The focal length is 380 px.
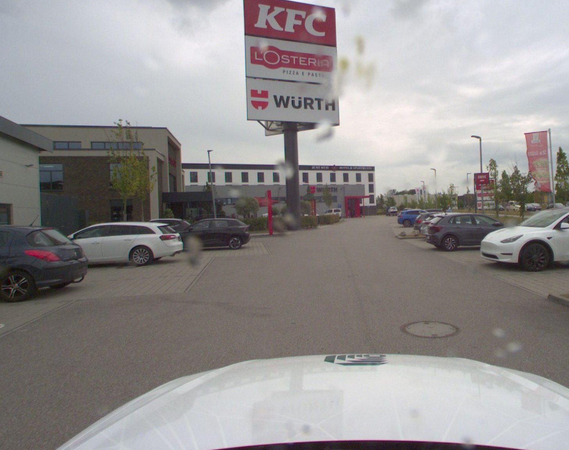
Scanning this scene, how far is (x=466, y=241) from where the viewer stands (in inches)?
535

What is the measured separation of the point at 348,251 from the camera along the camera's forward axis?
49.4 ft

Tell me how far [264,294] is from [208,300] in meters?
1.04

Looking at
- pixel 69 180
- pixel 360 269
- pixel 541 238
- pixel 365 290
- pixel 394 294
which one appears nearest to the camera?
pixel 394 294

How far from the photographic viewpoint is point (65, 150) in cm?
3225

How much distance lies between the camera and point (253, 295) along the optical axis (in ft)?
25.0

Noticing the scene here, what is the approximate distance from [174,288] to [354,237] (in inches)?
659

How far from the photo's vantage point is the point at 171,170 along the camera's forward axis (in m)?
41.3

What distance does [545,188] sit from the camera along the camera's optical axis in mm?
21510

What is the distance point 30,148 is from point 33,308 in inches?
633

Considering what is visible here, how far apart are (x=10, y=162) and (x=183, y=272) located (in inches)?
509

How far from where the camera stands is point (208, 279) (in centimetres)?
981

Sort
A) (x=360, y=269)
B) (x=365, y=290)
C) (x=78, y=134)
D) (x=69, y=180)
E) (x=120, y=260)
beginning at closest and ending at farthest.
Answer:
(x=365, y=290), (x=360, y=269), (x=120, y=260), (x=69, y=180), (x=78, y=134)

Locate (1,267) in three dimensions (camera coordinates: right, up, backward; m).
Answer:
(-5.24, -0.78, -8.31)

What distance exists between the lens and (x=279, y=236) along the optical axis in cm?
2702

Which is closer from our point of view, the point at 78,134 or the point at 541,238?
the point at 541,238

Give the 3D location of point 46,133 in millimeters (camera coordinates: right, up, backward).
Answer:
(-19383, 7588, -35446)

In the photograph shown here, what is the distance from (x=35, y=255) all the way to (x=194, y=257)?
24.4 ft

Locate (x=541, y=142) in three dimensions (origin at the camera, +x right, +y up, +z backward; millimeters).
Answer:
(16650, 5264, -21655)

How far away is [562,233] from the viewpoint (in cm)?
835

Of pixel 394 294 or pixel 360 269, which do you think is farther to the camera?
pixel 360 269

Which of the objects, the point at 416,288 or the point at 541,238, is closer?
the point at 416,288

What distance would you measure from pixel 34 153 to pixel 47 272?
1552 centimetres
